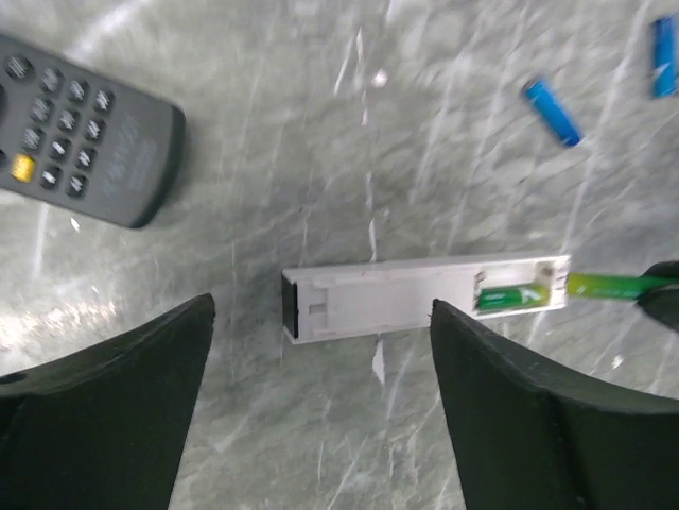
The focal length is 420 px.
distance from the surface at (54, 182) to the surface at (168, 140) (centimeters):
3.9
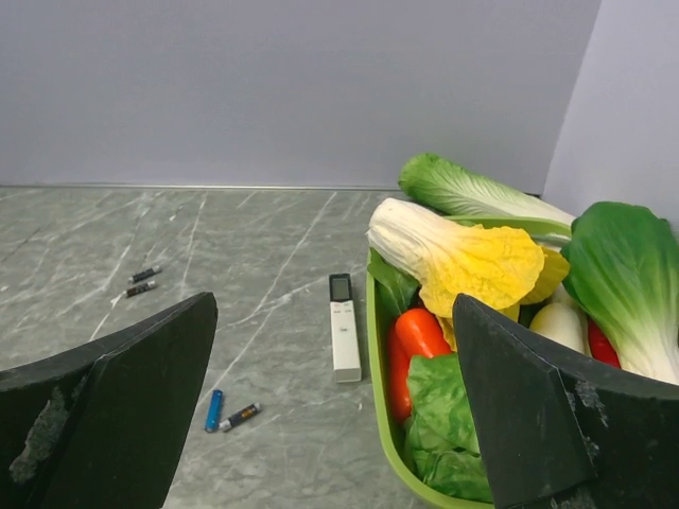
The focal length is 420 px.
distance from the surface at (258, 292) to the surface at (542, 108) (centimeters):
52.1
